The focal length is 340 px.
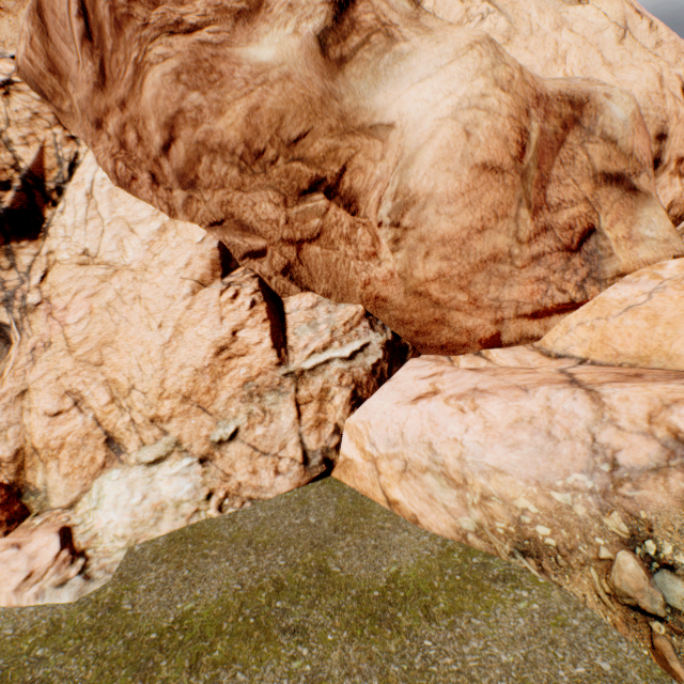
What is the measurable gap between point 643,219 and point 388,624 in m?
10.9

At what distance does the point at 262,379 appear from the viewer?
7.54 m

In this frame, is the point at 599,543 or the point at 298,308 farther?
the point at 298,308

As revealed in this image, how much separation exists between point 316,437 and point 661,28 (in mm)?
17820

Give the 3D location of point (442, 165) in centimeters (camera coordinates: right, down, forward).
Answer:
(220, -385, 744)

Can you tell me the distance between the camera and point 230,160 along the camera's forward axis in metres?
8.52

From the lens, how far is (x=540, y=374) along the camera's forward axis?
22.9 feet

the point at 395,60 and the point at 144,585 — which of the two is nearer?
the point at 144,585

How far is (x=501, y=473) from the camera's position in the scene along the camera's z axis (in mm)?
5246

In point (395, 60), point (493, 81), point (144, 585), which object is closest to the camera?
point (144, 585)

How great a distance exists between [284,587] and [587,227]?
31.9 feet

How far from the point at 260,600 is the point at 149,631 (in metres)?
1.44

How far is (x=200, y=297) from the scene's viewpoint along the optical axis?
8352 millimetres

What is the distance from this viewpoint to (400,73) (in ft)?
26.2

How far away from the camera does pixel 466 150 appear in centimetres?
732

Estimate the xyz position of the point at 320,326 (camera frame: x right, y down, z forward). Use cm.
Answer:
(-55, -39, 854)

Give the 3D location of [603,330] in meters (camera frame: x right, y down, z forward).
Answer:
(5.75, -0.25, 7.52)

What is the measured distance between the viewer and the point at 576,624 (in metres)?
4.22

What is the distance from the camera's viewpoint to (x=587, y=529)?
4.36m

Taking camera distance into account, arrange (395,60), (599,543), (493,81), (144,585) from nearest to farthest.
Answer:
1. (599,543)
2. (144,585)
3. (493,81)
4. (395,60)

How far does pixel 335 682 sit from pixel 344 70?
36.9ft

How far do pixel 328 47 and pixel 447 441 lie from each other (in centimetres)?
910
